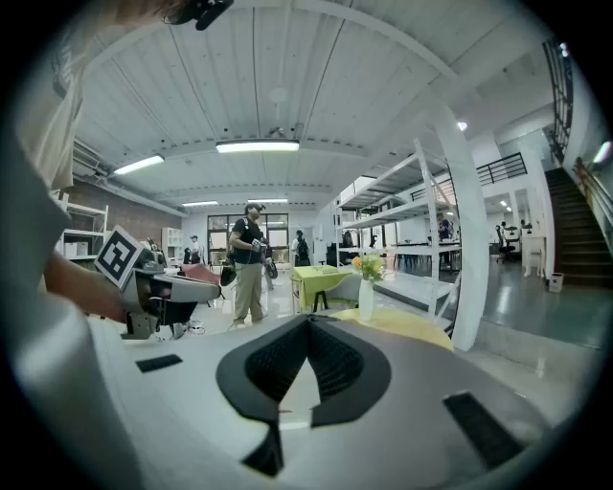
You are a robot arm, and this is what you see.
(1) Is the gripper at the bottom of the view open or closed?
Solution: The gripper looks open, with a gap between its two dark jaws.
(2) What's the camera's distance to the vase at (366, 299) (meters)? Return JSON.
Solution: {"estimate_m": 0.66}
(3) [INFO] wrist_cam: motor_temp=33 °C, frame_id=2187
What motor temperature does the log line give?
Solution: 33 °C
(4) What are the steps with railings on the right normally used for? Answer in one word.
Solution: Climbing
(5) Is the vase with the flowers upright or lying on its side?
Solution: The vase is standing upright.
